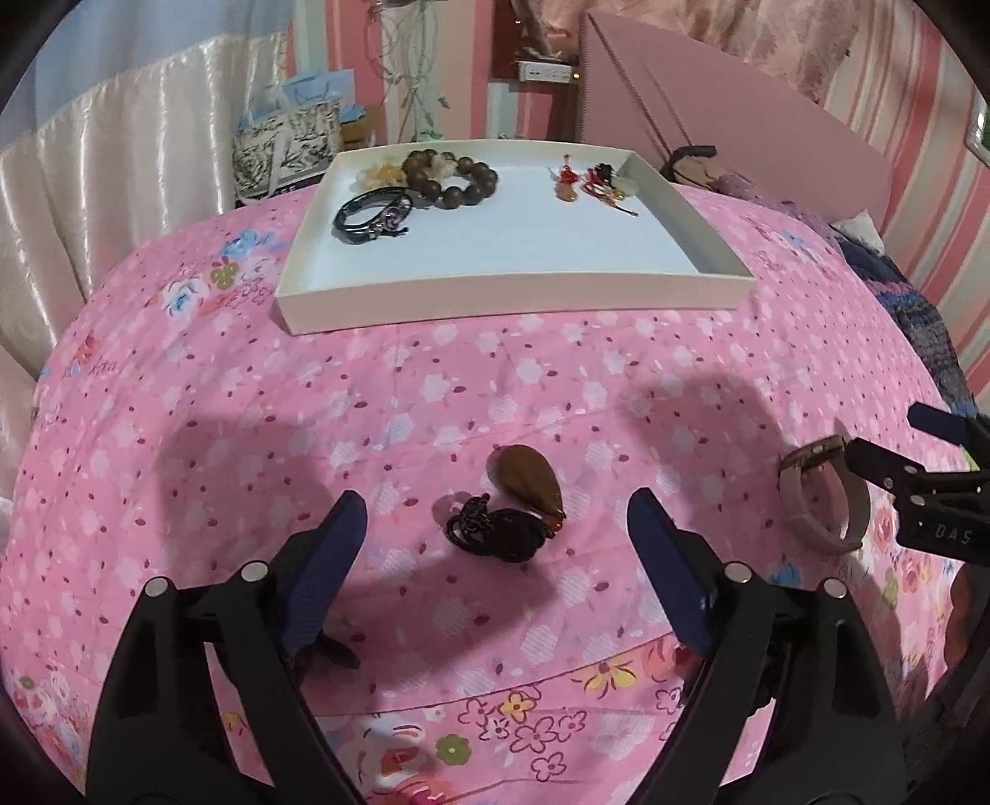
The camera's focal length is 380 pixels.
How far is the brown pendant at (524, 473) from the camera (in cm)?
17.1
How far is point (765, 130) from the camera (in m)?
0.83
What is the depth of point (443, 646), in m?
0.13
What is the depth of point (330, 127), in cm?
54.4
